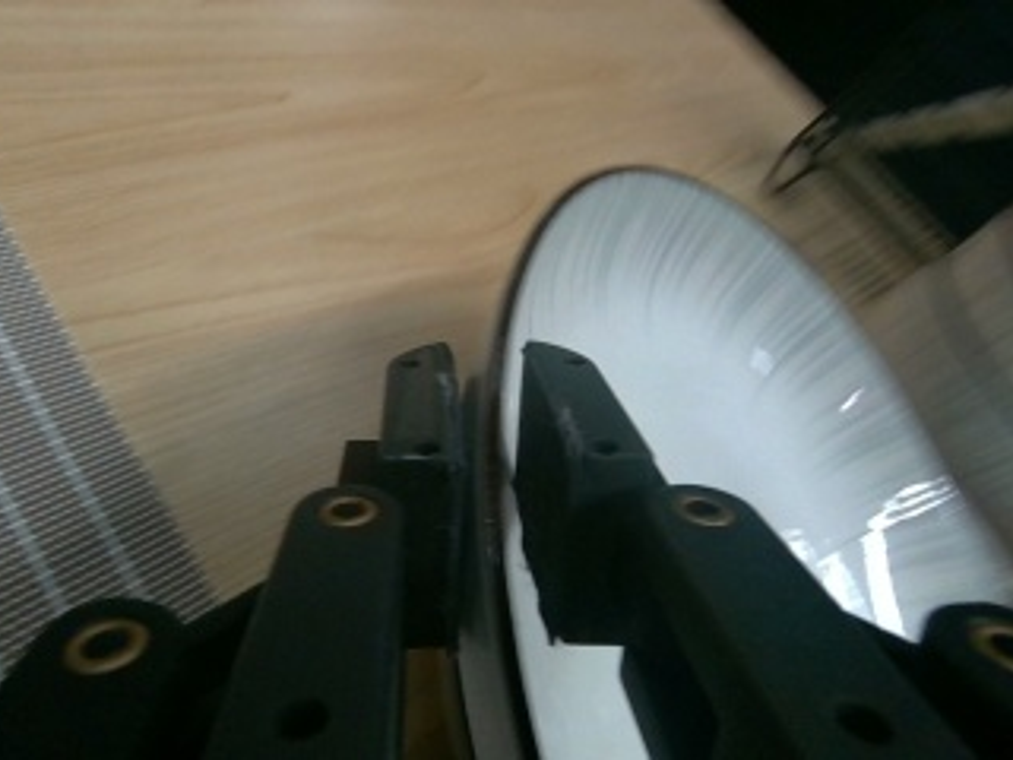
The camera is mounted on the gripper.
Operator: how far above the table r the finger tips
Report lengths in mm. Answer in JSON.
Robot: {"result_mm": 57}
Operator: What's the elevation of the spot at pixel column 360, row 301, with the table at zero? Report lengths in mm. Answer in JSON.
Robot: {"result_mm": 0}
